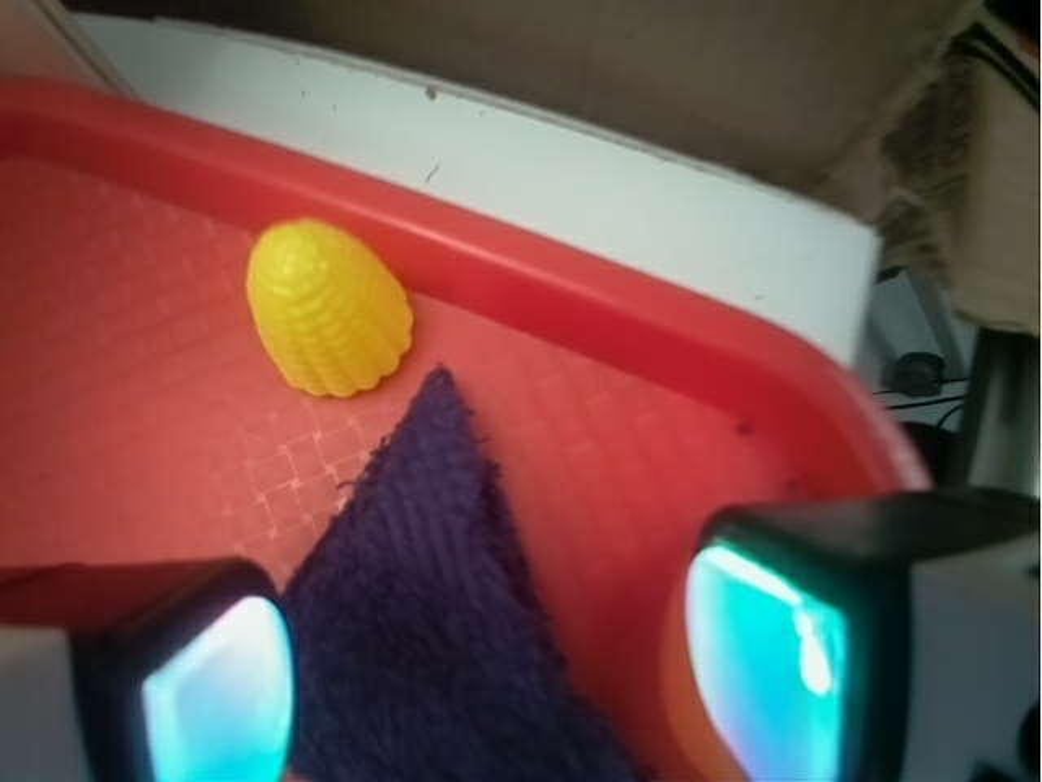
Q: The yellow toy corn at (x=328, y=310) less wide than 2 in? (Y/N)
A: Y
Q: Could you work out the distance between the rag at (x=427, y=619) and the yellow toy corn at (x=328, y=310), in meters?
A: 0.059 m
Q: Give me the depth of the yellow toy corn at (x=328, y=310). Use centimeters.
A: It's about 9.4 cm away.
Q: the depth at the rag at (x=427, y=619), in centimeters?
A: I'd estimate 10.0 cm.
